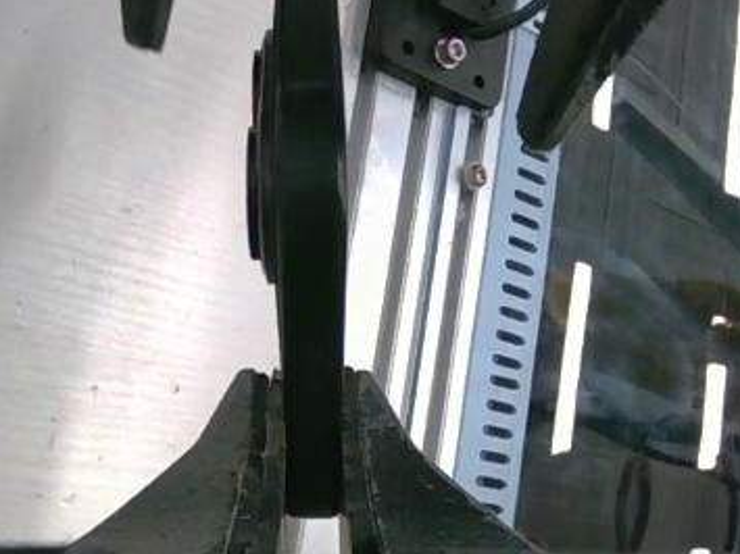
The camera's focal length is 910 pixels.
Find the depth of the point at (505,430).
40.3 centimetres
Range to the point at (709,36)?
51.6 centimetres
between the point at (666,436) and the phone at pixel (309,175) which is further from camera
the point at (666,436)
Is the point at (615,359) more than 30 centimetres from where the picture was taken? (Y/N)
Y
